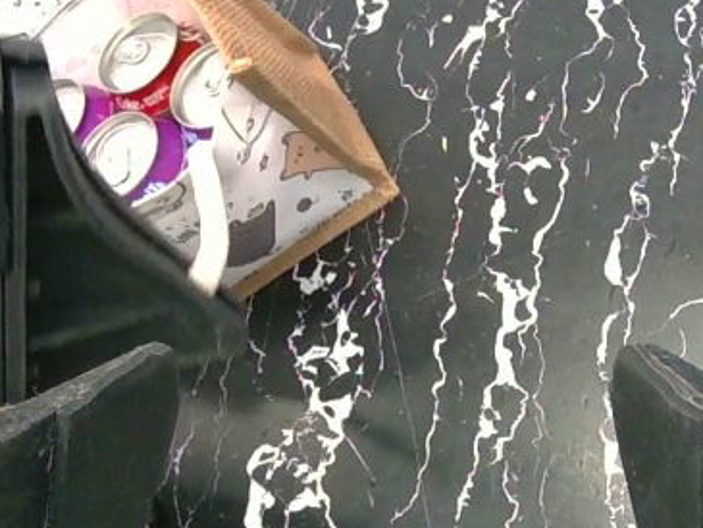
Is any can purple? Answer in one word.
Yes
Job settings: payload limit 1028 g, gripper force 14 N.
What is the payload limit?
The payload limit is 1028 g.
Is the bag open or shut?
It is open.
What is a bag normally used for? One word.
Carrying
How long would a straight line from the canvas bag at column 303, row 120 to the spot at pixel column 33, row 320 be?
about 0.17 meters
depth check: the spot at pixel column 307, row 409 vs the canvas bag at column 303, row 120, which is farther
the spot at pixel column 307, row 409
